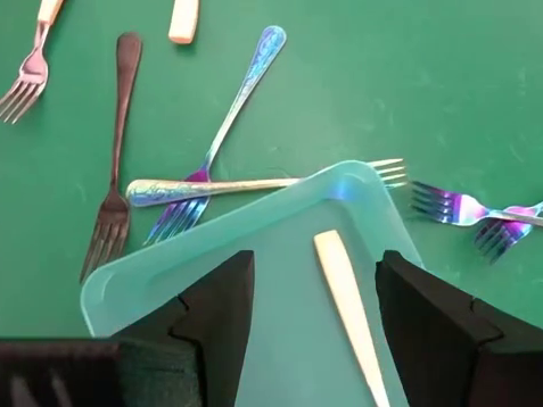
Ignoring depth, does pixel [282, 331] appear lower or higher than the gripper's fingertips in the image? In the image, pixel [282, 331] appears lower than the gripper's fingertips.
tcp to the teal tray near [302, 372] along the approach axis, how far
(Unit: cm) The fingertips would draw even with the teal tray near [302, 372] after a forward move of 10 cm.
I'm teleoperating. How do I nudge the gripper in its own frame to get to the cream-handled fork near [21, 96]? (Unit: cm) The fingertips will meet the cream-handled fork near [21, 96] after a gripper-frame move of 22 cm to the left, 3 cm up and 21 cm forward.
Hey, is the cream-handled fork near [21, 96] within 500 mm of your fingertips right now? Yes.
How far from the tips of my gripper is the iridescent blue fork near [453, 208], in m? The Euclidean distance from the gripper fingertips to the iridescent blue fork near [453, 208] is 0.21 m.
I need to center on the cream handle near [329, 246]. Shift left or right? To line up with the cream handle near [329, 246], the gripper must shift right.
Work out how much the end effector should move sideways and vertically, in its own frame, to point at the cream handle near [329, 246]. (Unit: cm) To line the gripper up with the cream handle near [329, 246] in its own frame, it should move 3 cm to the right and 7 cm down.
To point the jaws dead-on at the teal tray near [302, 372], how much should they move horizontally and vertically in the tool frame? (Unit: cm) To line the gripper up with the teal tray near [302, 372] in its own frame, it should move 1 cm to the right and 14 cm down.
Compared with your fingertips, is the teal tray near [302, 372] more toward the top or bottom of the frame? The teal tray near [302, 372] is nearer the bottom of the frame than the fingertips.
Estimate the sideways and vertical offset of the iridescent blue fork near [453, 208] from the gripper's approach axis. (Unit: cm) The sideways and vertical offset from the gripper's axis to the iridescent blue fork near [453, 208] is 12 cm to the right and 5 cm down.
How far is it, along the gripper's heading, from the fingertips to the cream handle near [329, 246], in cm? To be level with the cream handle near [329, 246], the gripper must still advance 15 cm.
